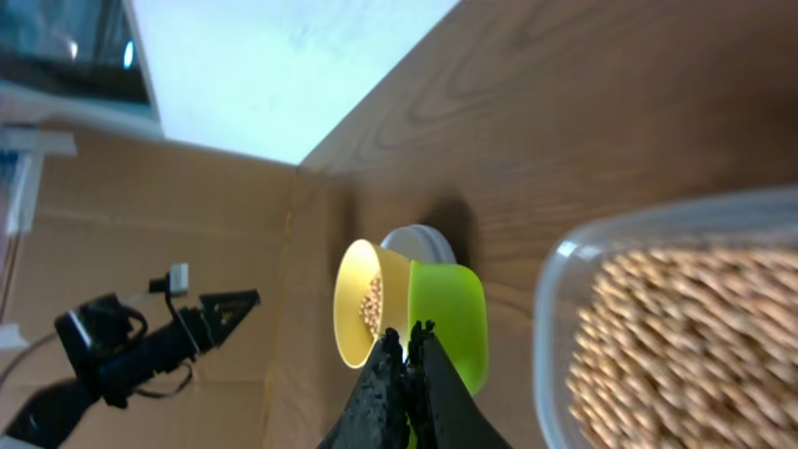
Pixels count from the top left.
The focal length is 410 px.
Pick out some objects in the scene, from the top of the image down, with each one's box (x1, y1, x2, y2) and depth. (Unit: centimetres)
clear plastic container: [532, 187, 798, 449]; 12.6 cm
white round lid: [380, 224, 456, 263]; 39.1 cm
yellow cup: [334, 239, 410, 368]; 42.2 cm

